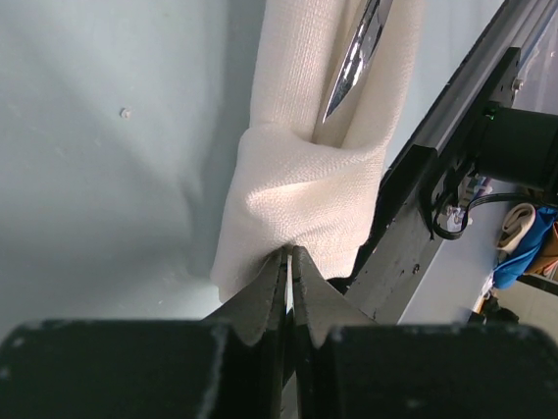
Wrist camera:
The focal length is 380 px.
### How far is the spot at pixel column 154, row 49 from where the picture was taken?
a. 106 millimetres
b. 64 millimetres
a. 106 millimetres

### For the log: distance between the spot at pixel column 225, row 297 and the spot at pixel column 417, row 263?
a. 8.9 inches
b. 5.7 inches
a. 8.9 inches

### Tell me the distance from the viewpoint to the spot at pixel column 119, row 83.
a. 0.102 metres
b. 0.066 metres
a. 0.102 metres

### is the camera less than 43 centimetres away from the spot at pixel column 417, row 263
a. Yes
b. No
a. Yes

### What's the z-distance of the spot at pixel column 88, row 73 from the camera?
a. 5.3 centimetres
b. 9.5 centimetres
b. 9.5 centimetres

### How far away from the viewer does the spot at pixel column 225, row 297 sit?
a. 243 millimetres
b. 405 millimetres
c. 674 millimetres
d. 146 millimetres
d. 146 millimetres

